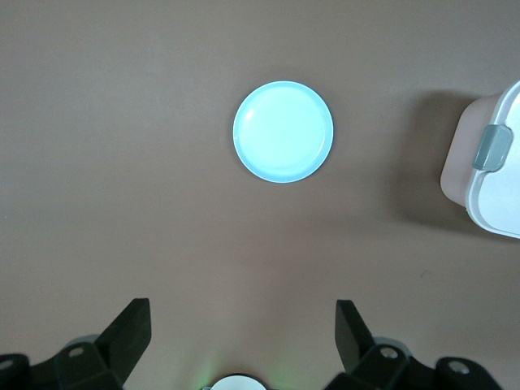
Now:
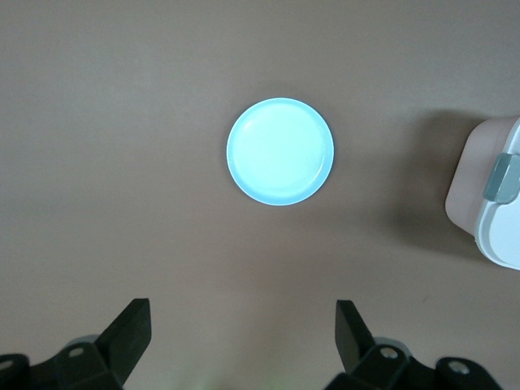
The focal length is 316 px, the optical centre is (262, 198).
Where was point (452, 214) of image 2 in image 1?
[446, 188]
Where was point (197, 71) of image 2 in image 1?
[204, 58]
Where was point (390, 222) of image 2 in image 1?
[388, 198]
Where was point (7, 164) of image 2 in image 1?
[30, 148]
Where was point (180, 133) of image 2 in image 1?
[190, 116]
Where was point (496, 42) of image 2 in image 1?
[486, 25]
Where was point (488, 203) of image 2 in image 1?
[477, 172]
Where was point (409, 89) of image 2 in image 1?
[404, 71]
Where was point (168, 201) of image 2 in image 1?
[179, 180]
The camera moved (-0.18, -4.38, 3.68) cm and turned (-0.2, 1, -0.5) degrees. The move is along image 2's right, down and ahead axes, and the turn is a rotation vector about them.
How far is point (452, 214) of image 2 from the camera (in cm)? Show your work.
Same point in image 1: (446, 188)
Lens distortion: small
Corrected for the turn = (446, 188) rotated by (0.2, -1, 0.5) degrees = (439, 189)
Parallax in y = 189 - 214 = -25 px
Pixels from centre = 189 - 198 = -9 px
Depth = (focal length * move down - pixels from centre * move ahead) / parallax = (316 * (-4.38) - (-9) * 3.68) / (-25) = (-1384.08 - (-33.12)) / (-25) = -1350.96 / (-25) = 54.0 cm
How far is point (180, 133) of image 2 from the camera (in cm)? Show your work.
Same point in image 1: (190, 116)
Lens distortion: small
Corrected for the turn = (190, 116) rotated by (0.2, -1, 0.5) degrees = (185, 114)
Parallax in y = 114 - 133 = -19 px
Pixels from centre = 114 - 198 = -84 px
Depth = (focal length * move down - pixels from centre * move ahead) / parallax = (316 * (-4.38) - (-84) * 3.68) / (-19) = (-1384.08 - (-309.12)) / (-19) = -1074.96 / (-19) = 56.6 cm
